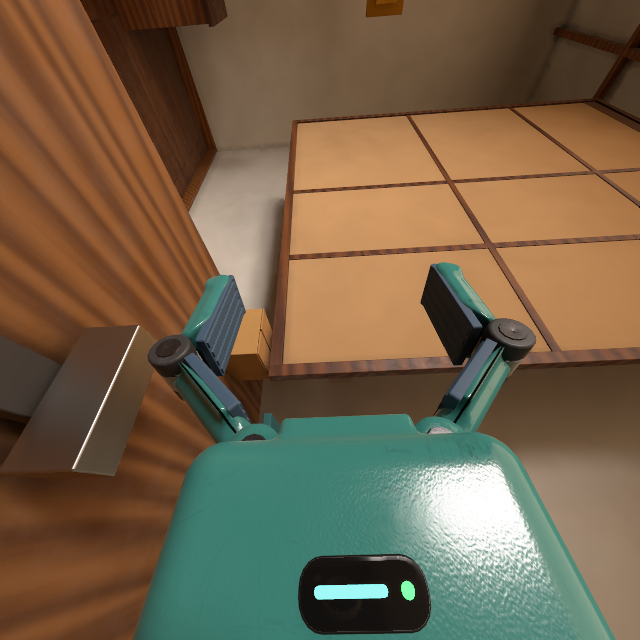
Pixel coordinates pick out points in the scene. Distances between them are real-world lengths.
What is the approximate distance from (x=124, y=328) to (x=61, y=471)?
0.365ft

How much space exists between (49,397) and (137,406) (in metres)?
0.057

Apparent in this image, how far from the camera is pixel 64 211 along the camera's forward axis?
9.54 inches

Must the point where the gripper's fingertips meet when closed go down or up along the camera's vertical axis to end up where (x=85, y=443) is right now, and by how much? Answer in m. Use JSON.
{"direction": "down", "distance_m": 0.102}

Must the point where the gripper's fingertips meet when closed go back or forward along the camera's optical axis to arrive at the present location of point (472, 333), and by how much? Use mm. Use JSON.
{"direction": "back", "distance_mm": 39}

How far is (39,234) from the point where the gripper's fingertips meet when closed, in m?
0.266

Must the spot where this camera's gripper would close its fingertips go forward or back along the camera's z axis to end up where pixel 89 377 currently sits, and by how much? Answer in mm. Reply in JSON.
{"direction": "forward", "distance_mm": 70}

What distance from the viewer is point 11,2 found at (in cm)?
20.8

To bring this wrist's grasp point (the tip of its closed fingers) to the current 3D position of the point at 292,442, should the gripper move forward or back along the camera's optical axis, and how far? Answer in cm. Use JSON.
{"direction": "back", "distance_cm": 7.9}

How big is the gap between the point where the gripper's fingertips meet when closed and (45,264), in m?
0.262

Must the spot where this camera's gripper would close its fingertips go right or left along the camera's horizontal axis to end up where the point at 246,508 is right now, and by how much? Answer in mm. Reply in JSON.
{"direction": "left", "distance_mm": 19}

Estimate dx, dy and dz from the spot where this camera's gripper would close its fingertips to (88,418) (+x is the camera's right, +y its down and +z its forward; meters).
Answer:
(-0.173, 0.088, 0.051)

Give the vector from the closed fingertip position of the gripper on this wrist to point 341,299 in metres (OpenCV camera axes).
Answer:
(0.054, -0.041, 0.586)

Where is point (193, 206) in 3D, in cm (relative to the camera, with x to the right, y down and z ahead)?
(-98.6, -88.4, 200.5)

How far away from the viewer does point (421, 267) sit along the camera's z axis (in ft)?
2.549

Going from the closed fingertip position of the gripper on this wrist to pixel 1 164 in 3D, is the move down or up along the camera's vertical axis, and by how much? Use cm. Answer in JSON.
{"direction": "up", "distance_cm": 10.2}

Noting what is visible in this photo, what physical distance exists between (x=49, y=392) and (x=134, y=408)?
0.058m

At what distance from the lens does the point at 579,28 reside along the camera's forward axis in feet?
6.025

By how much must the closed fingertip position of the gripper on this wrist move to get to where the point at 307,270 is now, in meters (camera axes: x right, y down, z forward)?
(-0.045, -0.136, 0.660)

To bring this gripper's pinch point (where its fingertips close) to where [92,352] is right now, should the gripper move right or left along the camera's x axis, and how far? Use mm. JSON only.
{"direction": "left", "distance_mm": 199}
